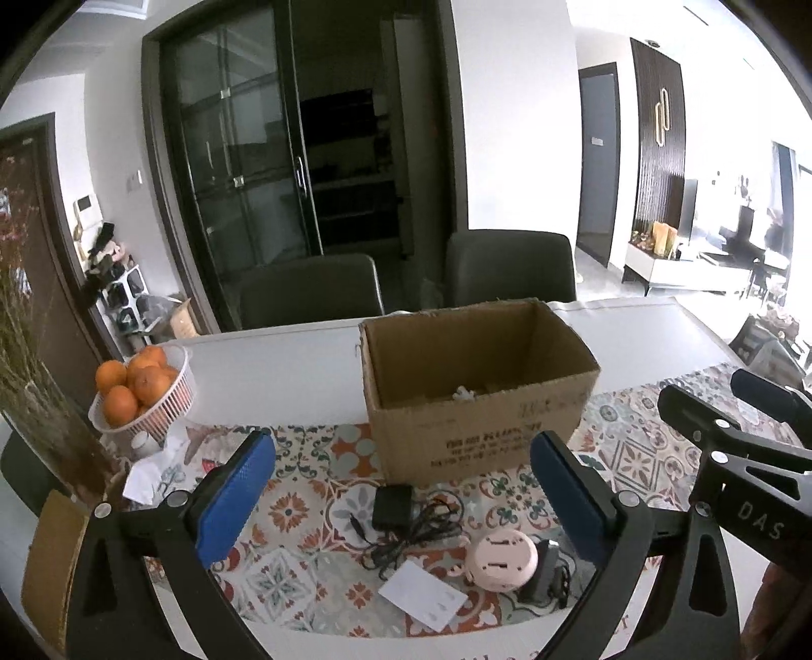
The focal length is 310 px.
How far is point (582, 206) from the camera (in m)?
3.13
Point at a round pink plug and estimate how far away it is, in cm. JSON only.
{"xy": [502, 560], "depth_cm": 23.1}
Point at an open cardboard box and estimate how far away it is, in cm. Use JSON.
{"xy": [477, 401], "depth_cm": 25.8}
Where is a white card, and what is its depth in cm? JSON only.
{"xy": [423, 598], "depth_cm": 22.4}
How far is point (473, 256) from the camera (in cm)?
80.0
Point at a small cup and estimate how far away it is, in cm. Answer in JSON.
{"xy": [144, 444], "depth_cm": 32.3}
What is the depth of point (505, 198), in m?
1.28
